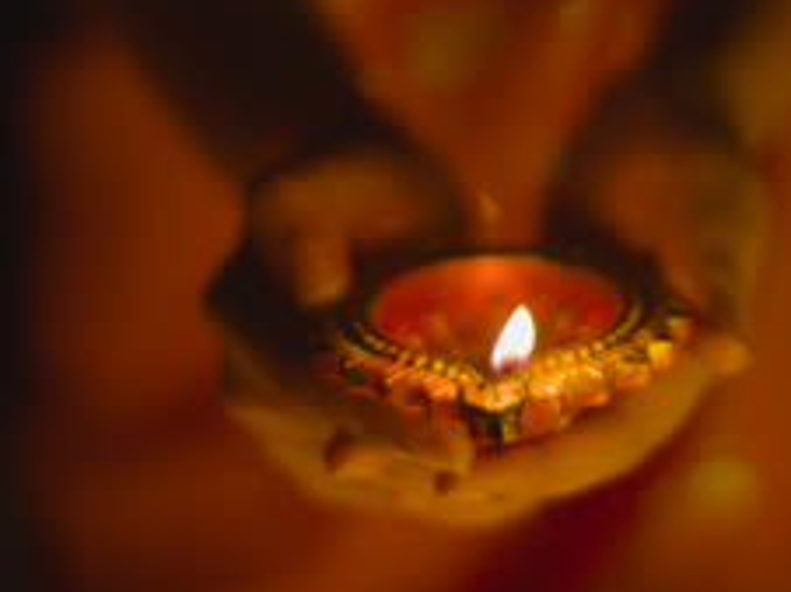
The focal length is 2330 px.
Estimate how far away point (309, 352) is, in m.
0.56
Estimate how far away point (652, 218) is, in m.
0.62
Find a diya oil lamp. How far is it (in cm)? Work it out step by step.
Location: (502, 341)
Opposite edges: (316, 348), (691, 331)
Size in pixels = sqrt((691 - 316)^2 + (348 - 331)^2) = 375 px
True size ≈ 9.0 cm
Distance = focal length * true size / size in pixels = 2330 * 9.0 / 375 = 55.9 cm
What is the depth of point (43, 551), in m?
0.81
